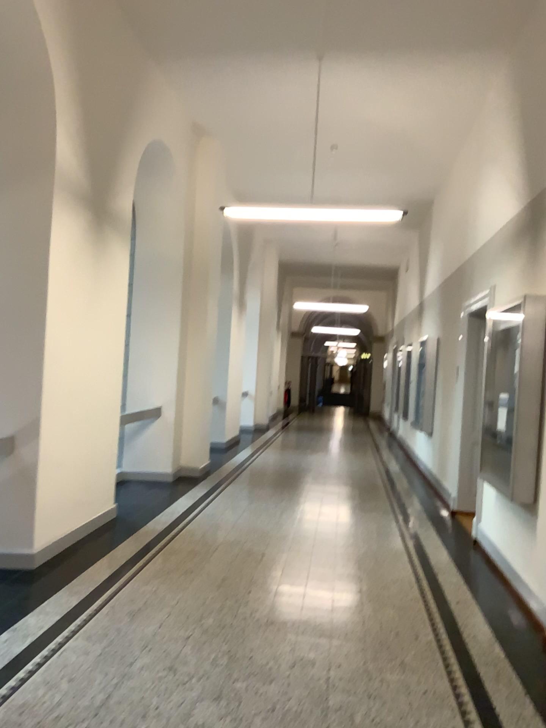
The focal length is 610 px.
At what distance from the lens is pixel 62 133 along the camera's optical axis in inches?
177

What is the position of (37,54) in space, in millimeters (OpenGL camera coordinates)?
(-1659, 2153, -4250)

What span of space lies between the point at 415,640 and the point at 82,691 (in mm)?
1878

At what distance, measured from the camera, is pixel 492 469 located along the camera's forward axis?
16.0 ft

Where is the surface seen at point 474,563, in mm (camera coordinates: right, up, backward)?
(1622, -1625, -4910)

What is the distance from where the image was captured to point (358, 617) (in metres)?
3.84

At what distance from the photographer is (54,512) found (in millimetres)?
4691

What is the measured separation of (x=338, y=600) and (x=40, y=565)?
221 cm

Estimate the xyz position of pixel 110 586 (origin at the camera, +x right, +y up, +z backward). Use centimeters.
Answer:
(-110, -151, -409)

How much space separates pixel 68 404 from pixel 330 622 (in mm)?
2596

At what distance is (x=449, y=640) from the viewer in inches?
142

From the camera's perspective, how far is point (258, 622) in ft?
12.0

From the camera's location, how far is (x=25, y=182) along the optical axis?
14.4 ft

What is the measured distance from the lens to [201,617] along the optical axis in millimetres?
3701

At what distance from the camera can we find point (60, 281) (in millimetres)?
4590

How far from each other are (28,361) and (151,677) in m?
2.42
